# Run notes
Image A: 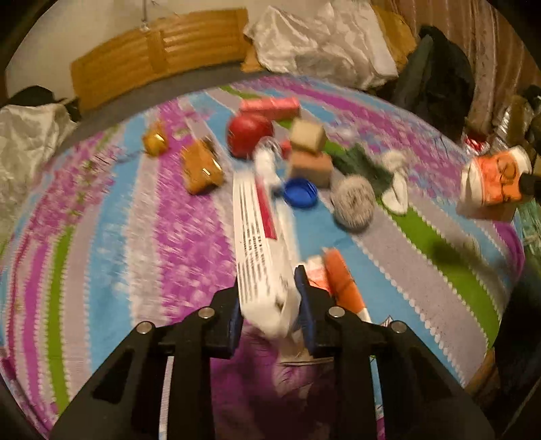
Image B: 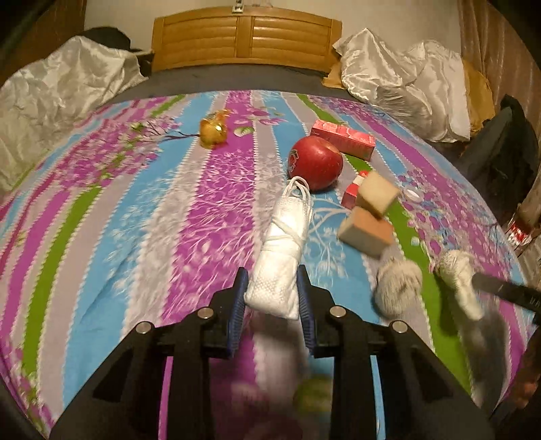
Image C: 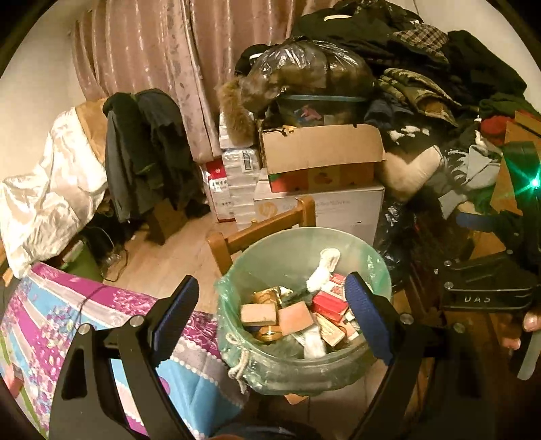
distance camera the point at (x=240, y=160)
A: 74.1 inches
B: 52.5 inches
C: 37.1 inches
C: 37.1 inches
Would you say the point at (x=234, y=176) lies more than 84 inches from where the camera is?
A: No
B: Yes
A: No
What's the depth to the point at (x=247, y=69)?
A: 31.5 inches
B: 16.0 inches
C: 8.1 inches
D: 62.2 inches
A: 31.5 inches
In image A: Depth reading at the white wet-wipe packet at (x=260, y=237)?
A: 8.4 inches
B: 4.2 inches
B: 4.2 inches
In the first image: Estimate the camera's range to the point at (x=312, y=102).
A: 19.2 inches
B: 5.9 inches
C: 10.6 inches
A: 19.2 inches
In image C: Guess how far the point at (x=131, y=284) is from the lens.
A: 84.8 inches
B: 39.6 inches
B: 39.6 inches
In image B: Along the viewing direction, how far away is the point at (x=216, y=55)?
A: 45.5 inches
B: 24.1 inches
A: 45.5 inches
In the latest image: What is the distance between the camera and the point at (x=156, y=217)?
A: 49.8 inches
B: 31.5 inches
A: 49.8 inches
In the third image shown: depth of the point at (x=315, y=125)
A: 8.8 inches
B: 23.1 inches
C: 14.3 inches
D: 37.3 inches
B: 23.1 inches
